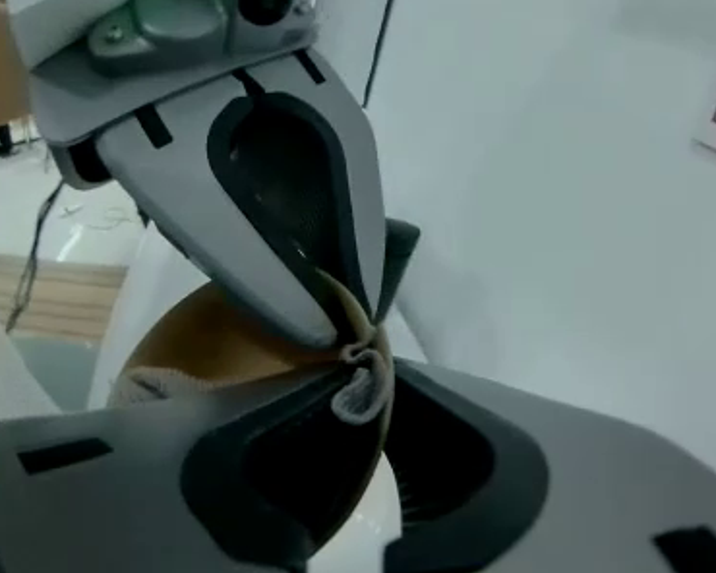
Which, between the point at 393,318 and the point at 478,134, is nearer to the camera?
the point at 478,134

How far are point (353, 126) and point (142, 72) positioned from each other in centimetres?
8.5

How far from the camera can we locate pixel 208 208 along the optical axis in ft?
0.298

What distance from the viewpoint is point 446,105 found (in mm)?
356

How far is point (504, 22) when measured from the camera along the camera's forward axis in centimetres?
23.2

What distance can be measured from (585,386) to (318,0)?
2.641 feet

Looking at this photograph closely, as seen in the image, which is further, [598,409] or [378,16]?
[378,16]

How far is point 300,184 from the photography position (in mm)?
119

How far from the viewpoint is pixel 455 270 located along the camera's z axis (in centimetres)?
37.3

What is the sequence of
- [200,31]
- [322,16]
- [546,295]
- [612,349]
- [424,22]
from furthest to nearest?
[322,16], [424,22], [546,295], [612,349], [200,31]

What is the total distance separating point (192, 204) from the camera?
0.088m

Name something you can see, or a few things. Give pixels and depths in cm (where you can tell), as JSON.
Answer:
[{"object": "thin brown bowl", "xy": [213, 351]}, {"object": "pale cloth", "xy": [362, 380], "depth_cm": 8.3}]

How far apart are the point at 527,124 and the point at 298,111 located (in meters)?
0.266

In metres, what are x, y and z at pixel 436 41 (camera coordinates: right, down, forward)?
(0.126, -0.391, 0.351)

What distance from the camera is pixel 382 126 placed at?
54.5 cm

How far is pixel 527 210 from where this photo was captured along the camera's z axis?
262 millimetres

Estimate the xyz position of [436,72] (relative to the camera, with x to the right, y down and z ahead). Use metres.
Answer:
(0.123, -0.331, 0.364)

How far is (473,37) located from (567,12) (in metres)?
0.151
